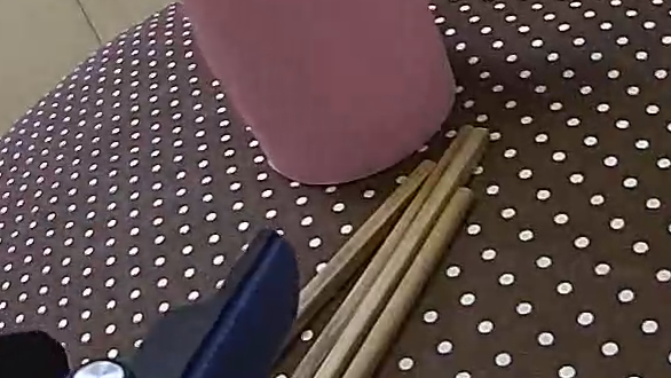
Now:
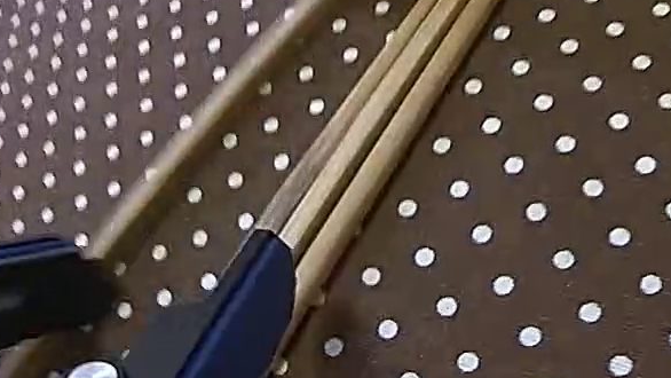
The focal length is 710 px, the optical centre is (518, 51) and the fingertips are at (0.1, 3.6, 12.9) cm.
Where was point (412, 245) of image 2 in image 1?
out of view
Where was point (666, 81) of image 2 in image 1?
[604, 254]
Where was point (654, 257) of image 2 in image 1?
out of view
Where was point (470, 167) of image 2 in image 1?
[452, 331]
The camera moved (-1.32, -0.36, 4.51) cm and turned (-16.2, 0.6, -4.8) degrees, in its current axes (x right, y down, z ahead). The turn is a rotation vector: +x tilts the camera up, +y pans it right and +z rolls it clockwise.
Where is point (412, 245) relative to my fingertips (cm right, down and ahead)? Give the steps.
Match in image 1: out of view, so can't triangulate
Estimated depth ~ 13.4 cm
Right of the camera ~ -2.1 cm
Down from the camera ~ 3.8 cm
From the fingertips = (right, down, depth) - fingertips = (-2.1, 3.8, 13.4) - (0.1, 3.6, 12.9) = (-2.2, 0.2, 0.5) cm
Between the fingers? maybe
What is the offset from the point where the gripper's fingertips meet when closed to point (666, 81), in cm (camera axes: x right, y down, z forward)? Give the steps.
Match in image 1: (604, 254)
Lens distortion: small
With the camera's turn undone = (604, 254) rotated by (16.2, -0.6, 4.8) degrees = (585, 54)
Parallax in x = 585 - 666 = -81 px
Pixels from centre = 585 - 518 = 67 px
Depth = (focal length * move right - pixels from centre * move ahead) / parallax = (710 * (-1.32) - 67 * 4.51) / (-81) = (-937.2 - 302.17) / (-81) = -1239.37 / (-81) = 15.3 cm
Right of the camera = (x - centre x) * depth / focal length = (666 - 518) * 15.3 / 710 = 3.2 cm
Down from the camera = (y - centre y) * depth / focal length = (81 - 51) * 15.3 / 710 = 0.6 cm
From the fingertips = (right, down, depth) - fingertips = (3.2, 0.6, 15.3) - (0.1, 3.6, 12.9) = (3.1, -3.0, 2.4) cm
Between the fingers? no
